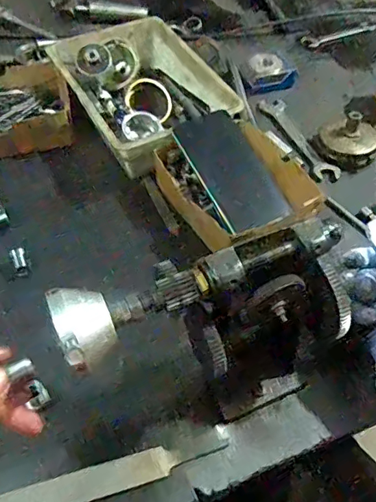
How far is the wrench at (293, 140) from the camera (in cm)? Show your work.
Opposite edges: (263, 100), (333, 182)
Actual size across the view ≈ 14.7 cm
Apparent size = sqrt((333 - 263)^2 + (182 - 100)^2) = 108 px
Focal length ≈ 480 px
Depth = focal length * actual size / apparent size = 480 * 14.7 / 108 = 65.3 cm
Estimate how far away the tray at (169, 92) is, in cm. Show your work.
Opposite edges: (64, 38), (150, 171)
Actual size across the view ≈ 21.1 cm
Apparent size = sqrt((150 - 64)^2 + (171 - 38)^2) = 158 px
Depth = focal length * actual size / apparent size = 480 * 21.1 / 158 = 64.1 cm
